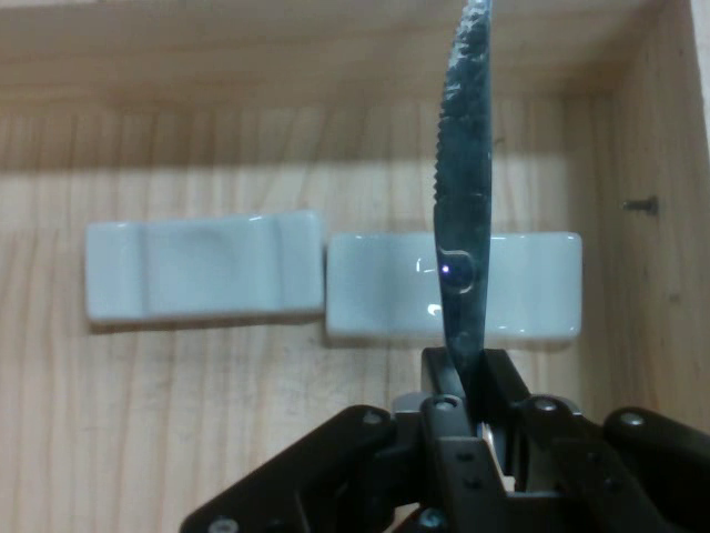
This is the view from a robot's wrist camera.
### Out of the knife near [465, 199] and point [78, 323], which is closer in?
knife near [465, 199]

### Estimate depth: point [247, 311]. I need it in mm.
296

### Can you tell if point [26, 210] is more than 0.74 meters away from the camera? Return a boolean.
False

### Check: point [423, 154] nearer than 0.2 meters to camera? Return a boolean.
False

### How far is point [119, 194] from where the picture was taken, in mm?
328

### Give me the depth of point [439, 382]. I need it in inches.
6.2

